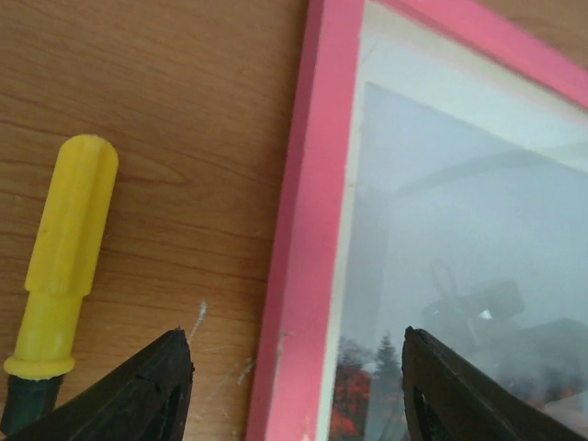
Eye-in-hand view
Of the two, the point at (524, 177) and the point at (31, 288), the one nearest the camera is the point at (31, 288).
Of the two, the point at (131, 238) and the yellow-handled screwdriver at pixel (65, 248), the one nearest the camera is the yellow-handled screwdriver at pixel (65, 248).
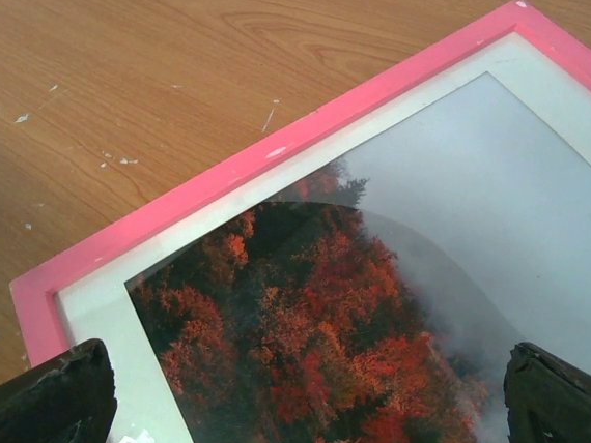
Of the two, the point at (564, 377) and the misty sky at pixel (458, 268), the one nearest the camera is the point at (564, 377).
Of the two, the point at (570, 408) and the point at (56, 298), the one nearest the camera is the point at (570, 408).
